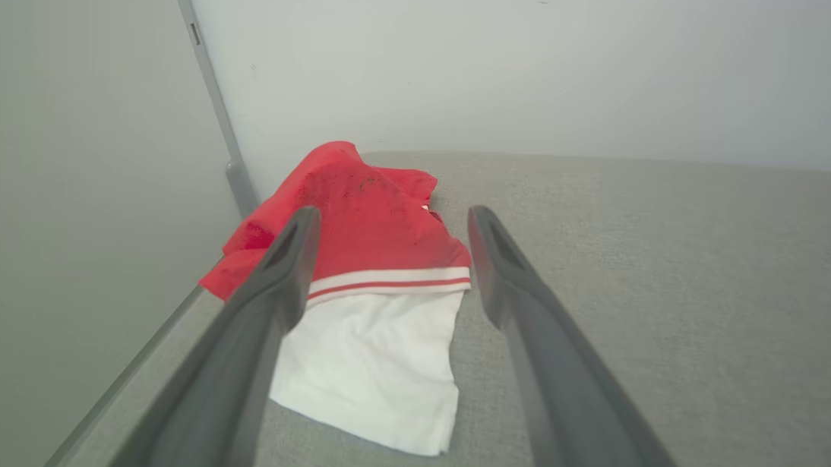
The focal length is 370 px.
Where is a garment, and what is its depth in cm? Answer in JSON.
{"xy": [362, 379], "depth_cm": 22.6}
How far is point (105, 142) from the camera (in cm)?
55.7
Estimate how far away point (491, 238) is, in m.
0.089
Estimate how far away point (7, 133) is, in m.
0.442
